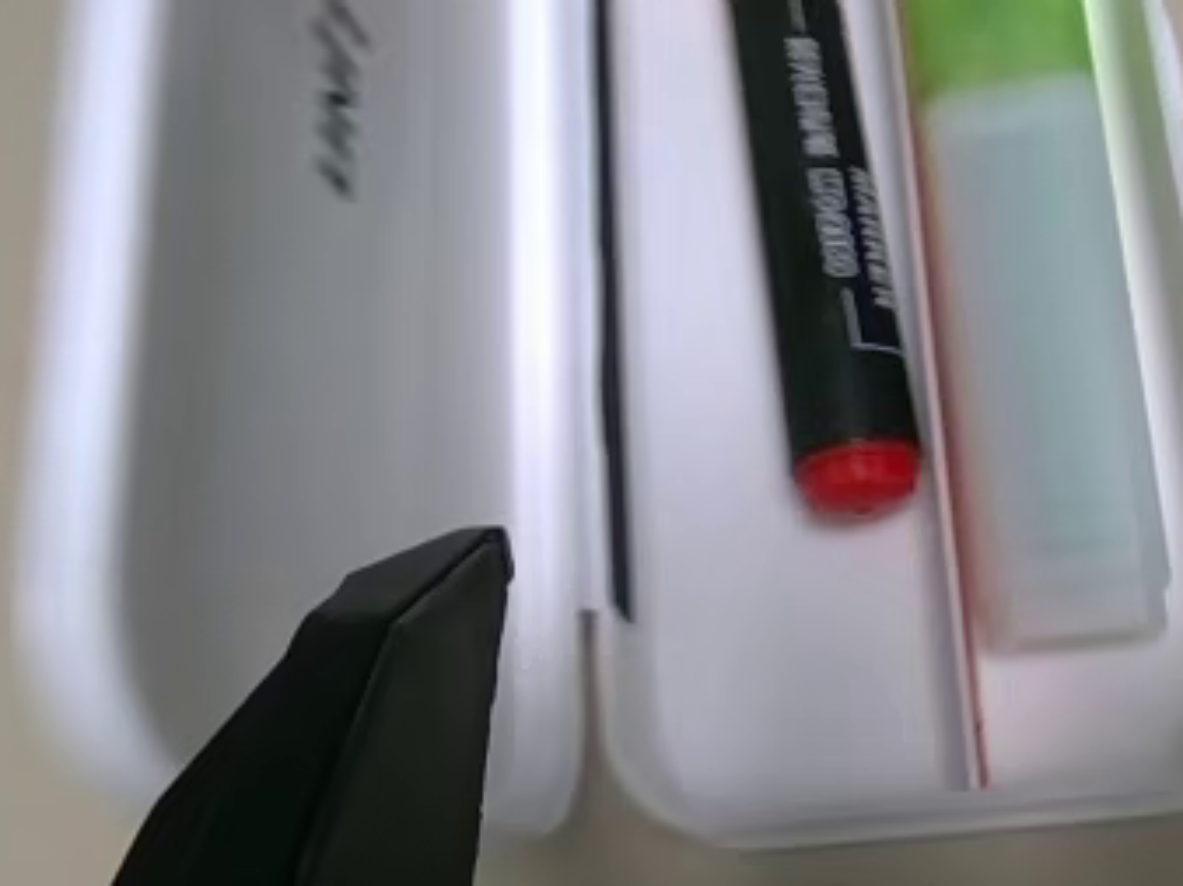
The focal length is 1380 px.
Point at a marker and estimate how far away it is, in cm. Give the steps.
Pixel: (845, 379)
Edges: (750, 156), (861, 140)
Apparent size = √((861 − 750)² + (156 − 140)²) = 112 px
Real size ≈ 1.6 cm
Depth = focal length × real size / apparent size = 1380 × 1.6 / 112 = 19.7 cm
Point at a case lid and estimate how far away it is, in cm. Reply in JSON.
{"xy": [316, 334], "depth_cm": 14.5}
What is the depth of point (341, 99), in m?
0.158
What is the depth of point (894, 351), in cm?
18.8
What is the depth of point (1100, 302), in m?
0.189
